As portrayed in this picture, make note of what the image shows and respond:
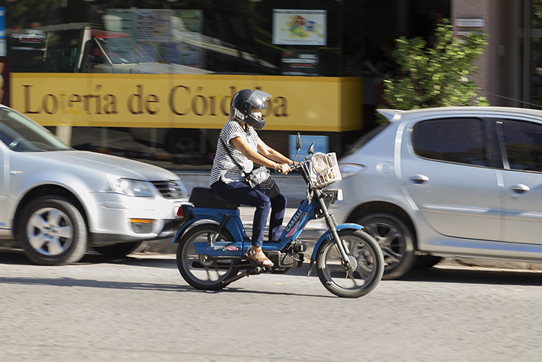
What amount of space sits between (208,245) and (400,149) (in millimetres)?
2164

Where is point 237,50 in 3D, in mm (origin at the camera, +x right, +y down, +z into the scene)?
(-561, -2166, 22391)

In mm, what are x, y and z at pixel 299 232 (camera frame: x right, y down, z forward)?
(234, 423, 11102)

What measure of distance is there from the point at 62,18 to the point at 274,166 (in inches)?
521

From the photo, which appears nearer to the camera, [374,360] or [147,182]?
[374,360]

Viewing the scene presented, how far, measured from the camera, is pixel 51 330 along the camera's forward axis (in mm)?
9016

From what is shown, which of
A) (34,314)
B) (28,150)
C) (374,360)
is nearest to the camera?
(374,360)

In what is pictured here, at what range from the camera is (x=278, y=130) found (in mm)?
22391

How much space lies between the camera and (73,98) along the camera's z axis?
23.0 m

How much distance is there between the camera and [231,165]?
36.8ft

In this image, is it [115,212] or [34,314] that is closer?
[34,314]

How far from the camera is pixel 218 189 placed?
441 inches

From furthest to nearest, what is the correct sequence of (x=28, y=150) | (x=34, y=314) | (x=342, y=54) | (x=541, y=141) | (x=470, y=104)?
(x=342, y=54), (x=470, y=104), (x=28, y=150), (x=541, y=141), (x=34, y=314)

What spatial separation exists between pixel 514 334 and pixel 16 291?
4.39m

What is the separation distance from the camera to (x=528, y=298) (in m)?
11.2

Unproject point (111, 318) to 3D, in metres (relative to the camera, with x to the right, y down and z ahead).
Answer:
(-1.14, 0.99, 9.64)

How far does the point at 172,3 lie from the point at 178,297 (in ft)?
40.2

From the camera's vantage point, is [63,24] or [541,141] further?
[63,24]

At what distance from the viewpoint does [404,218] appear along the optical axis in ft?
41.0

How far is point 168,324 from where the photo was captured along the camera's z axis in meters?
9.34

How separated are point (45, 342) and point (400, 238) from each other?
187 inches

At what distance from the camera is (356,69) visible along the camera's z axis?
2281cm

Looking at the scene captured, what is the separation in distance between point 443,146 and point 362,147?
34.1 inches
